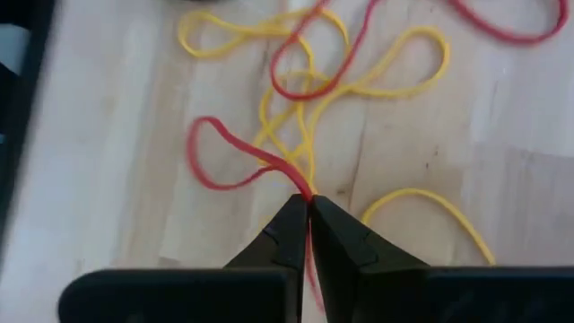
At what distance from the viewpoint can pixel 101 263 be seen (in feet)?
0.499

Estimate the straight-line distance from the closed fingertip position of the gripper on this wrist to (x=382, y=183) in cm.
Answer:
3.9

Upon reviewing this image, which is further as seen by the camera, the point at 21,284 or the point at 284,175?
the point at 21,284

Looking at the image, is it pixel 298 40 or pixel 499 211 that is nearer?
pixel 499 211

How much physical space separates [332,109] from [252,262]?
3.66 inches

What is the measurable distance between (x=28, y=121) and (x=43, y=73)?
30 millimetres

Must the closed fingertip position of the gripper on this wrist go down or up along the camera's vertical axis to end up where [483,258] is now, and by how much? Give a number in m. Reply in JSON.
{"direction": "down", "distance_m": 0.023}

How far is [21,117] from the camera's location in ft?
0.558

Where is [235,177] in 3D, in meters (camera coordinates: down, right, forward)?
(0.009, -0.025, 0.143)

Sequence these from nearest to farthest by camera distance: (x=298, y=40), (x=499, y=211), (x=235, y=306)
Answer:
1. (x=235, y=306)
2. (x=499, y=211)
3. (x=298, y=40)

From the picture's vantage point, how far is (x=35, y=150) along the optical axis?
166mm

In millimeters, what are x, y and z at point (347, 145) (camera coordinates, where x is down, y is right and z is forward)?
(-6, 28, 134)

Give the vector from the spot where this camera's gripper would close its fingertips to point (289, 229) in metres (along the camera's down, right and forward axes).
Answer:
(0.000, -0.010, -0.033)

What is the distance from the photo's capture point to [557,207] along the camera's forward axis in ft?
0.382

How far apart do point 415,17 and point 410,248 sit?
0.104m

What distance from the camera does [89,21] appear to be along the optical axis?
6.59 inches

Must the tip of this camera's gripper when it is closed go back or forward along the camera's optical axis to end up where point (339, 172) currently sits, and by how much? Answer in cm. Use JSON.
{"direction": "forward", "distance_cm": 2.4}

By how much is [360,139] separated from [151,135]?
0.351ft

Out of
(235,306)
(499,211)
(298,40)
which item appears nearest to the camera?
(235,306)

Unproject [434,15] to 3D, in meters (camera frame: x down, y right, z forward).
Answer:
(-0.066, 0.067, 0.132)

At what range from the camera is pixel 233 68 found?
0.485ft

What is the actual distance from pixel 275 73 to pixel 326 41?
29mm

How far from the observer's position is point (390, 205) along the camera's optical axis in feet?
0.421

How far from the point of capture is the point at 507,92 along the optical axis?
0.124 metres

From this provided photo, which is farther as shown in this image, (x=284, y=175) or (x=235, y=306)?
(x=284, y=175)

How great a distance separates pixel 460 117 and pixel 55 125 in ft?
0.693

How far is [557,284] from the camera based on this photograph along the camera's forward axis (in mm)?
35
